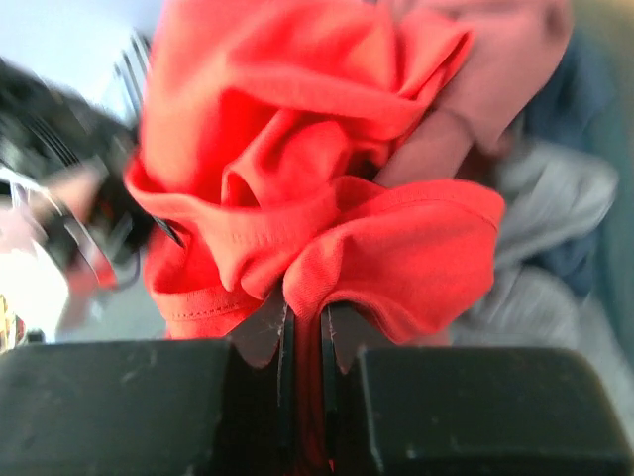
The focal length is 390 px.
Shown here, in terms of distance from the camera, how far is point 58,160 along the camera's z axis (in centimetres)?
20.3

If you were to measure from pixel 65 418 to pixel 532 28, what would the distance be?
0.711ft

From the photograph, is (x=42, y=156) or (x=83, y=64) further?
(x=83, y=64)

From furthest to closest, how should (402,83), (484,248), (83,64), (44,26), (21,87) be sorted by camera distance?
1. (83,64)
2. (44,26)
3. (21,87)
4. (402,83)
5. (484,248)

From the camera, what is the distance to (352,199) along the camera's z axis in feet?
0.48

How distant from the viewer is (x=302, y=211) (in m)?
0.13

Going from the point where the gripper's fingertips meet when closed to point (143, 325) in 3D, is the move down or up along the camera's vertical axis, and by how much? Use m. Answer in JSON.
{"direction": "down", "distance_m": 0.103}

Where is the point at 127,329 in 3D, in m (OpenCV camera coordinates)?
(-0.273, 0.132, 0.551)

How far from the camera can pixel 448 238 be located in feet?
0.41

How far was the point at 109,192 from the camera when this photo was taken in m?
0.20

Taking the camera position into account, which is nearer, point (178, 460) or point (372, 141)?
point (178, 460)

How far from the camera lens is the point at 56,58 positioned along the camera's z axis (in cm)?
62.6

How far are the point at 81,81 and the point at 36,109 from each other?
57.4 centimetres

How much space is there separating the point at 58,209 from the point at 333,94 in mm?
135

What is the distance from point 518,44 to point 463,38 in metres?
0.03

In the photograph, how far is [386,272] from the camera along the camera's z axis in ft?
0.41

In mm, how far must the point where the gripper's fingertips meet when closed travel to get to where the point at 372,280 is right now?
33

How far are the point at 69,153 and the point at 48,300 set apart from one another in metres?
0.08

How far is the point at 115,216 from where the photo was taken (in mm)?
210

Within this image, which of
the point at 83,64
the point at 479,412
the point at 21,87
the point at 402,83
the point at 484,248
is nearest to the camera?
the point at 479,412

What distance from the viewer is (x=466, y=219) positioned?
0.13 metres

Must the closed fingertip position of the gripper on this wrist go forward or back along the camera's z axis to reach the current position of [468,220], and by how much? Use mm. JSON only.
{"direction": "back", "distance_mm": 22}

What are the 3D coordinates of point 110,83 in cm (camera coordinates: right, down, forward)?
(-37.0, -27.3, 68.4)

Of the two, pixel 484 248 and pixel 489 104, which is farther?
pixel 489 104

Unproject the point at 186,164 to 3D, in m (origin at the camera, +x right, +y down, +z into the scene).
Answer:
(-0.057, -0.032, 0.166)

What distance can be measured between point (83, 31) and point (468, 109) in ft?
2.22

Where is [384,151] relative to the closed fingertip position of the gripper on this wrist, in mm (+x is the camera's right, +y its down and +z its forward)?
(31, -55, 18)
